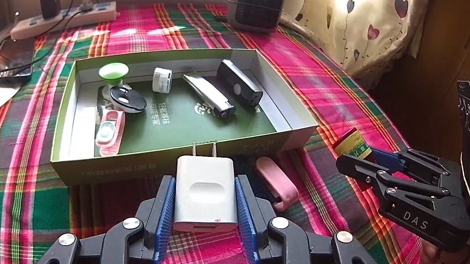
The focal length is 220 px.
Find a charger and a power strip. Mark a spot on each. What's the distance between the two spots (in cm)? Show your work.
Charger: at (206, 206), depth ≈ 10.3 cm
Power strip: at (31, 27), depth ≈ 32.1 cm
Difference in the image plane ≈ 44.2 cm
Depth difference = 32.1 - 10.3 = 21.8 cm
Total distance = √(difference in the image plane² + depth difference²) = √(44.2² + 21.8²) = 49.3 cm
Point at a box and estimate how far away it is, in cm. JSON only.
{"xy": [175, 120], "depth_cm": 22.3}
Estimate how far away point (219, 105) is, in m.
0.232
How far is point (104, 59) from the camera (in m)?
0.233
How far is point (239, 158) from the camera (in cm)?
18.6
